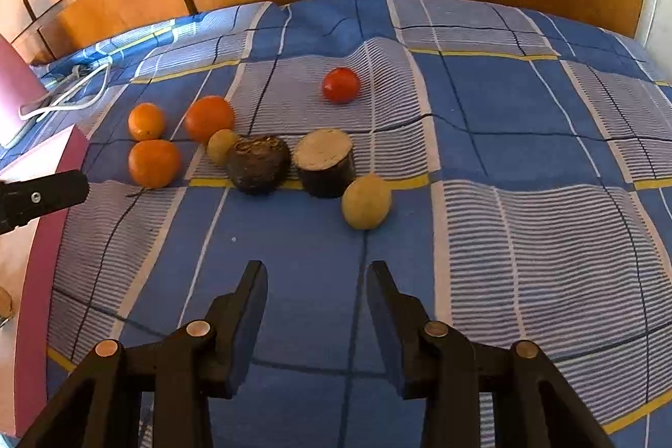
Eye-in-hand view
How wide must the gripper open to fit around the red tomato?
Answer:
2.9 centimetres
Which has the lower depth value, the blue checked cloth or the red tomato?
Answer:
The blue checked cloth
